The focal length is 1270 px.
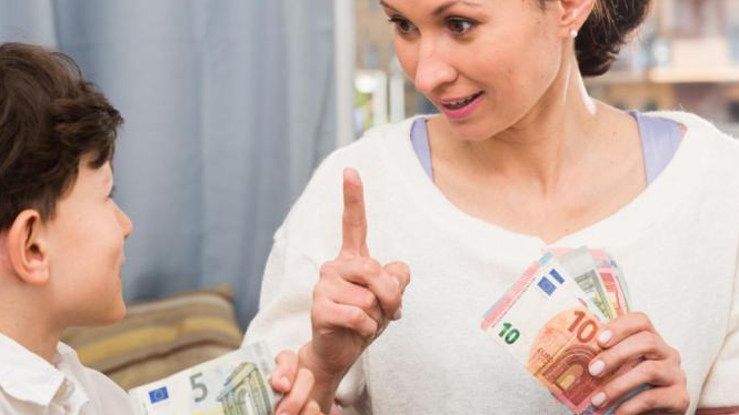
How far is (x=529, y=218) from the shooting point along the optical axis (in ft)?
5.89

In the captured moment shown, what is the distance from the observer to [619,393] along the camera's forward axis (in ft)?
4.82

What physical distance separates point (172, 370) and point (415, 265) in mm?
888

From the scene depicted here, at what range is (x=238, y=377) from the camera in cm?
125

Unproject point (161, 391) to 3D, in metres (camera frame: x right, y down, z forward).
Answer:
(-0.20, 0.18, 1.21)

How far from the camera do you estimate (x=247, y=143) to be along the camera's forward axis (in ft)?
9.50

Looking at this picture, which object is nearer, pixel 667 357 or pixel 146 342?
pixel 667 357

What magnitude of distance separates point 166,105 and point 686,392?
1.60 m

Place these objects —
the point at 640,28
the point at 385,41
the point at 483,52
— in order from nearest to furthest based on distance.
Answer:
the point at 483,52, the point at 640,28, the point at 385,41

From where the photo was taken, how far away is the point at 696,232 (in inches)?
70.0

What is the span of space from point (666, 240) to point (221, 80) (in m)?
1.40

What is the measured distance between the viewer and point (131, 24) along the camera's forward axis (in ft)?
9.22

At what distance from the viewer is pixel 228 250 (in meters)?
2.92

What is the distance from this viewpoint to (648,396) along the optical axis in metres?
1.48

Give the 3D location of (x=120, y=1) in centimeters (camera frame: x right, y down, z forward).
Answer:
(-56, -46, 281)

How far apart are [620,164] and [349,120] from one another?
1.34m

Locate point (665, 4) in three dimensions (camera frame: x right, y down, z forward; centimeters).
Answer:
(74, -51, 325)

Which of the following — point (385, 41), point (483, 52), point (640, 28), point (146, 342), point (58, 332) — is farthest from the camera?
point (385, 41)

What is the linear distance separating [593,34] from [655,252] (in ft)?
1.20

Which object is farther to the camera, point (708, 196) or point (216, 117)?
point (216, 117)

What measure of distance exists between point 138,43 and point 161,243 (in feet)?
1.49

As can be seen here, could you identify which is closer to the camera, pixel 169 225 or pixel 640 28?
pixel 640 28

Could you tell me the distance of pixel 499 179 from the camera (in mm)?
1843
